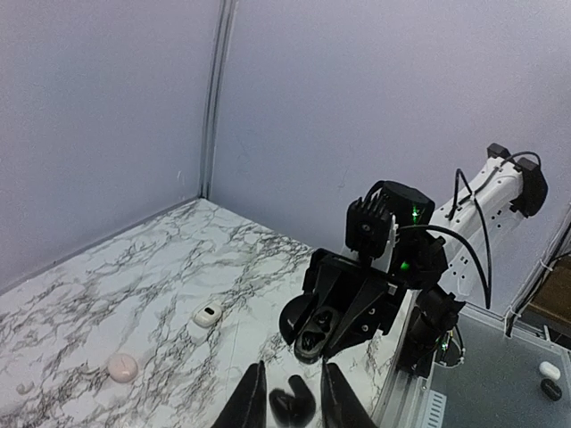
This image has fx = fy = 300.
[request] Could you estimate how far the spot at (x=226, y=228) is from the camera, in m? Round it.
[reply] 0.82
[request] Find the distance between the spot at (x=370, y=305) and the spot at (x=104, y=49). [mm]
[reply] 697
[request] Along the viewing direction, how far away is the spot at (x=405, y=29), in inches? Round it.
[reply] 22
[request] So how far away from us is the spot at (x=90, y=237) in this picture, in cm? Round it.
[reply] 65
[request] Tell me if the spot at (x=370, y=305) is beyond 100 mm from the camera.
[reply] yes
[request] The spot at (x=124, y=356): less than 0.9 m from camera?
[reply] yes
